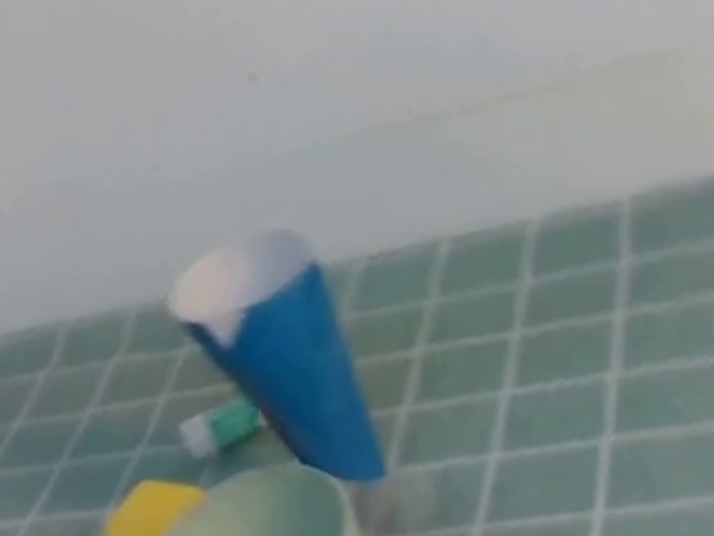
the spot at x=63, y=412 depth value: 0.73m
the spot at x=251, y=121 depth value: 0.71m
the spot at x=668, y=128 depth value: 0.66m
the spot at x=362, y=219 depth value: 0.73m
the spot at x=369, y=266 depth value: 0.73m
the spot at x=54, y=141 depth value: 0.75m
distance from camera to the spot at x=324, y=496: 0.45m
